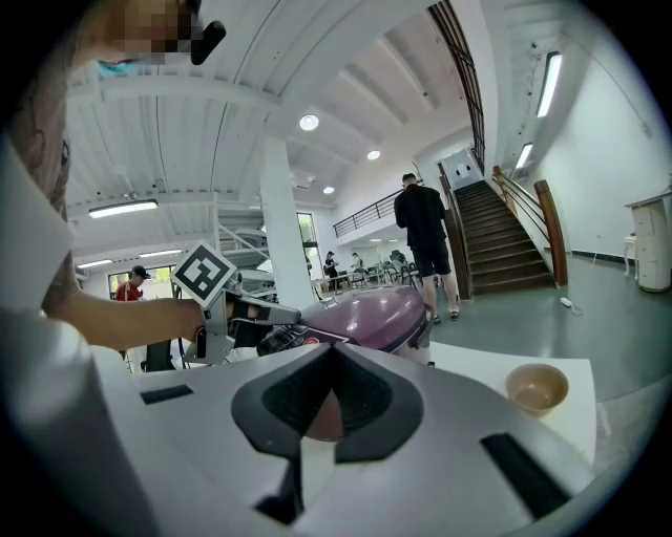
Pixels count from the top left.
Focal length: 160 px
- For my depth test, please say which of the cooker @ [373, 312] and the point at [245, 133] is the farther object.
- The point at [245, 133]
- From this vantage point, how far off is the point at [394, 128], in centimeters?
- 518.1 cm
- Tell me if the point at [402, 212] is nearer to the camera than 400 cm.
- Yes
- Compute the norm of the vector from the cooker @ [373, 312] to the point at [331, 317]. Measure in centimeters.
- 6.7 cm
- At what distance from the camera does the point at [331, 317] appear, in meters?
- 0.246 m
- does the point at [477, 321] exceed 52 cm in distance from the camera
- Yes
